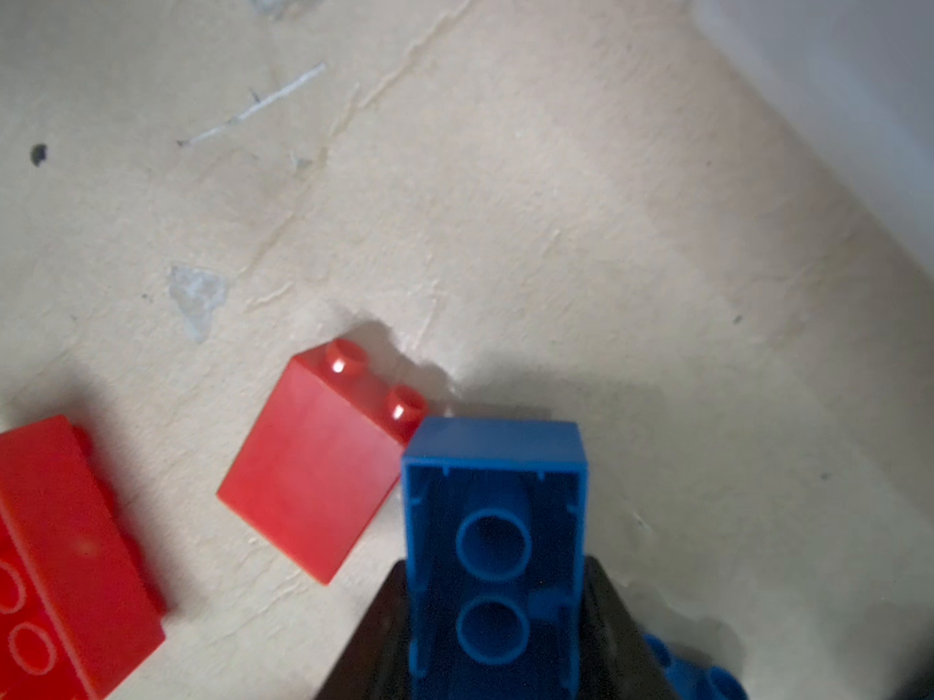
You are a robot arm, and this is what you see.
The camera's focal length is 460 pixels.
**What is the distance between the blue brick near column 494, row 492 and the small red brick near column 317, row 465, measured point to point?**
4cm

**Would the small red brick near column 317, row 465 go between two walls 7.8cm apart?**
yep

